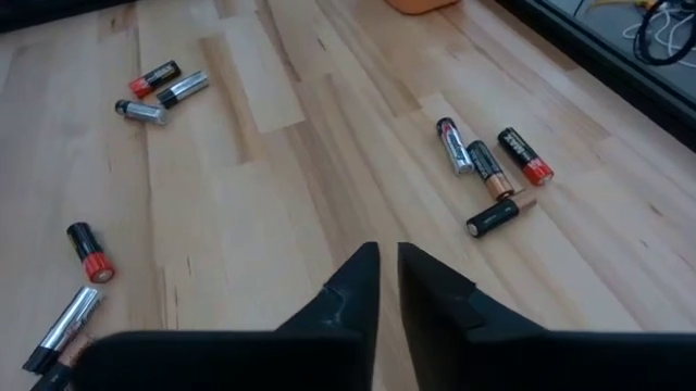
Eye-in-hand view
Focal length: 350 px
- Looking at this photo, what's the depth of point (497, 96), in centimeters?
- Approx. 30.6 cm
